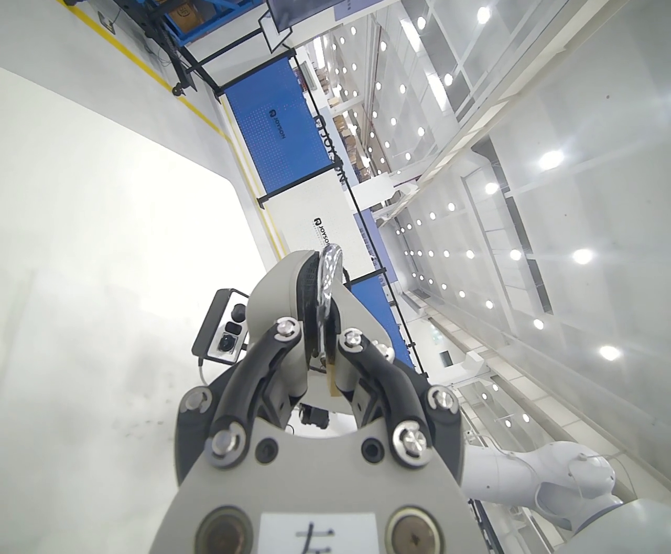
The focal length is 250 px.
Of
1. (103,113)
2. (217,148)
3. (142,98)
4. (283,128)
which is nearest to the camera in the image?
(103,113)

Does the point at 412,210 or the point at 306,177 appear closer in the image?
the point at 306,177

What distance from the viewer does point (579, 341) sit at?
4.477 metres

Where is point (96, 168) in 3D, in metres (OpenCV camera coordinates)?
(-0.283, -0.134, 0.289)

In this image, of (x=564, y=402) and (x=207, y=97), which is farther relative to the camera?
(x=564, y=402)

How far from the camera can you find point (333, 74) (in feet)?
20.968

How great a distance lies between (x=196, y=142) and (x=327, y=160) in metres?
1.622

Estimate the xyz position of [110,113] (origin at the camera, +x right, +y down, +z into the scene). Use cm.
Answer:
(-118.2, -89.8, 127.1)

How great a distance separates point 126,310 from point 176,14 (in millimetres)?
3223

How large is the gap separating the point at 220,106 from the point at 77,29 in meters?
2.139

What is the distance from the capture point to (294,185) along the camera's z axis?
10.847 feet

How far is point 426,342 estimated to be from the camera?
22.174 ft

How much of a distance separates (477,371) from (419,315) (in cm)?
192.2

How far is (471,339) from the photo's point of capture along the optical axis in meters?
6.622

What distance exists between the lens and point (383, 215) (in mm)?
7710

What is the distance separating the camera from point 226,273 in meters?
0.511

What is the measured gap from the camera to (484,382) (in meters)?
6.119

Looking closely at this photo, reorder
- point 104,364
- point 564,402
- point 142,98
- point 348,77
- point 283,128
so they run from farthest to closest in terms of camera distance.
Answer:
point 348,77 → point 564,402 → point 283,128 → point 142,98 → point 104,364

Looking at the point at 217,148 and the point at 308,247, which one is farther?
the point at 308,247

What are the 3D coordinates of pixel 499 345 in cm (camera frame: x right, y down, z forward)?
(448.6, 174.4, 630.7)

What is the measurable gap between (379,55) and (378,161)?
249.8 centimetres

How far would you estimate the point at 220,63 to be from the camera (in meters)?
2.826

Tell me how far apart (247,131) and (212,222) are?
11.099 feet
